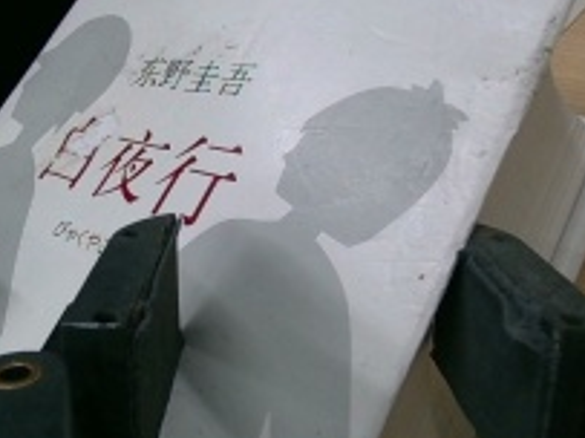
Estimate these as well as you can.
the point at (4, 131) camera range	0.200 m
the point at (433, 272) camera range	0.089 m
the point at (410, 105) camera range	0.107 m
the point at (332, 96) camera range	0.122 m
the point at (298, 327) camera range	0.094 m
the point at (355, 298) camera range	0.092 m
